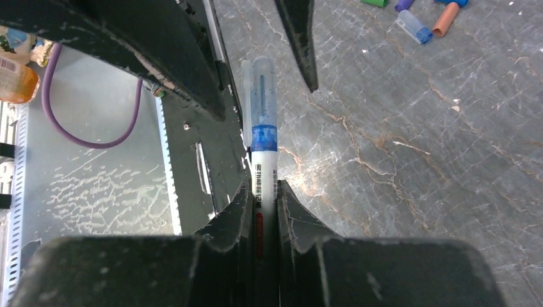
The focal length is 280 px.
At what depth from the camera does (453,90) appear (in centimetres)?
25.9

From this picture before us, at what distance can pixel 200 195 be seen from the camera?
0.348m

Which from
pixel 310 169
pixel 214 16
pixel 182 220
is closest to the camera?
pixel 310 169

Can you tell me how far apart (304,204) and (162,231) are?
0.193 meters

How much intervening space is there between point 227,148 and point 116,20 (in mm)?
270

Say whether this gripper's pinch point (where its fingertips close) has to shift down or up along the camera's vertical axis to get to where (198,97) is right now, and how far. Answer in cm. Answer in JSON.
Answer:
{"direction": "up", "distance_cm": 4.2}

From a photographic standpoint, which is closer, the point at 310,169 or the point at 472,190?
the point at 472,190

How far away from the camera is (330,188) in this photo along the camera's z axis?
286mm

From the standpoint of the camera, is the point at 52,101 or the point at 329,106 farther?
the point at 52,101

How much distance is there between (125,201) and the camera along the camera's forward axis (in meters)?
0.400

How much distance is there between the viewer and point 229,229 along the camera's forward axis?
0.082 metres

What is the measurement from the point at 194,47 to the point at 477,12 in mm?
287

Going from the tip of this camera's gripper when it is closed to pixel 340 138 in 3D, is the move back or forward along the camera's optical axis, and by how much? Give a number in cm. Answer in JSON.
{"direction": "forward", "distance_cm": 14.4}

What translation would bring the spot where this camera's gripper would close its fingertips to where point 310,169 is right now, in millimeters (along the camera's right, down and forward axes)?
(45, 0, 150)

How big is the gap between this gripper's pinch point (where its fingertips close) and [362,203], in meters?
0.154

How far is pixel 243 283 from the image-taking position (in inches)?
2.97

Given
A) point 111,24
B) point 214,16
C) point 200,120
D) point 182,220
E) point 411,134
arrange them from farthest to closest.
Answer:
point 214,16 → point 200,120 → point 182,220 → point 411,134 → point 111,24

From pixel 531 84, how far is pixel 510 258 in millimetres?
148

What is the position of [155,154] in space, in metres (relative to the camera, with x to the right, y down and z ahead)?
(-0.164, 0.000, 0.396)

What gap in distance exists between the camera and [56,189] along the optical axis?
0.476 meters

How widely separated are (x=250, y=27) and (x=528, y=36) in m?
0.300

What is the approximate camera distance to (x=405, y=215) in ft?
0.827

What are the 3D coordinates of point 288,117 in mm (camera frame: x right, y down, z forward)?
(22, -44, 325)

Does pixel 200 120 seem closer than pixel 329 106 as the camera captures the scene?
No

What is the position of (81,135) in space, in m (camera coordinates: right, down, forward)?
(-0.331, -0.034, 0.482)

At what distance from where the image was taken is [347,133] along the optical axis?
0.292 m

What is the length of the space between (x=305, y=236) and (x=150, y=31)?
8.6cm
